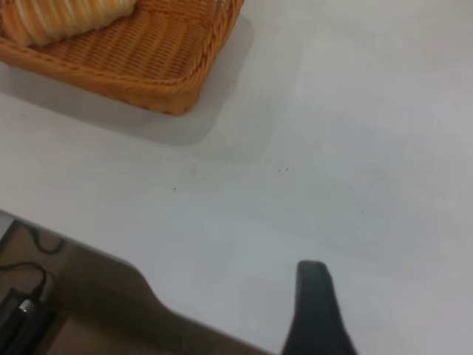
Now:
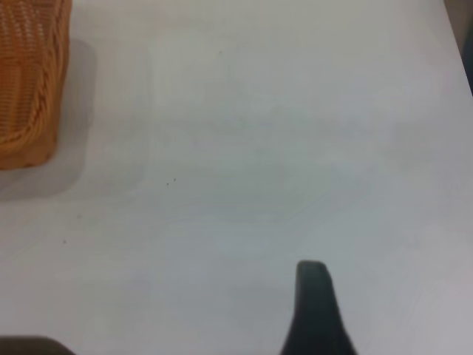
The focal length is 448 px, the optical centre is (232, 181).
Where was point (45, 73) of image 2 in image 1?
[213, 35]
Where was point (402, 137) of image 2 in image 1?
out of view
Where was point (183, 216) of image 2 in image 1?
[286, 204]
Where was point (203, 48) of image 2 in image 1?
[356, 55]
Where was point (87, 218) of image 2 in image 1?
[201, 175]
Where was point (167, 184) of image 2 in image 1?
[280, 170]
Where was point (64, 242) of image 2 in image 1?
[175, 189]
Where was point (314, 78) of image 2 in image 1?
[460, 116]
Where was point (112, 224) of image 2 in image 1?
[220, 188]
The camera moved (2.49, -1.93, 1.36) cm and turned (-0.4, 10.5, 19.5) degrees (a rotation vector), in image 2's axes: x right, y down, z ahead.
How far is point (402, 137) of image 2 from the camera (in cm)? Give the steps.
Match in image 1: out of view, so can't triangulate
Estimated depth ~ 49.2 cm
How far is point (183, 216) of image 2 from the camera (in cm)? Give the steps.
Match in image 1: (286, 204)
Lens distortion: small
With the camera's turn undone = (286, 204) rotated by (0.4, -10.5, -19.5) degrees = (209, 195)
Shift in x = 209 - 183 = 26 px
Pixels from centre = 209 - 232 = -23 px
Depth = (focal length * move right - pixels from centre * move ahead) / shift = (448 * 2.49 - (-23) * 1.36) / 26 = (1115.52 - (-31.28)) / 26 = 1146.8 / 26 = 44.1 cm
